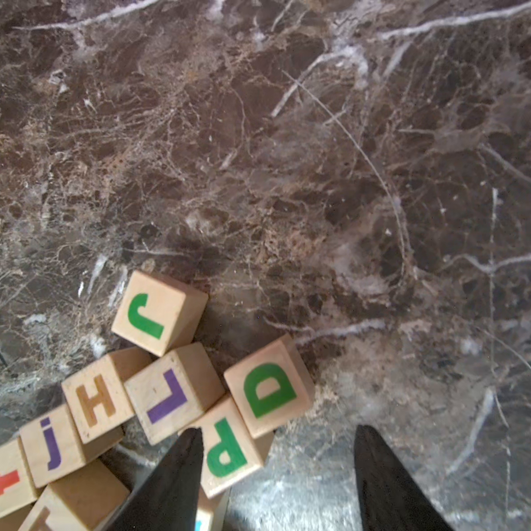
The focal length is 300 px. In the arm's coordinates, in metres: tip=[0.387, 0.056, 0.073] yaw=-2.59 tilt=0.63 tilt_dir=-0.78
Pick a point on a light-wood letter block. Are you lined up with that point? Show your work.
Light-wood letter block: pixel (270, 382)
Where the gripper would land if it went straight down: (287, 413)
Error right in the picture ≈ -0.007 m
Error up in the picture ≈ 0.011 m
Picture right, in the arm's axes = (cos(yaw), sin(yaw)) = (cos(-2.59), sin(-2.59)) = (-0.852, -0.524)
Picture up, in the arm's axes = (-sin(yaw), cos(yaw)) = (0.524, -0.852)
Move = error right × picture right + error up × picture up = -0.007 × (-0.852, -0.524) + 0.011 × (0.524, -0.852) = (0.012, -0.006) m
New position = tip + move = (0.387, 0.056) + (0.012, -0.006) = (0.399, 0.050) m
Distance to move = √(0.012² + (-0.006)²) = 0.013 m
Lined up (within 0.02 m)? 0.013 < 0.02, so yes
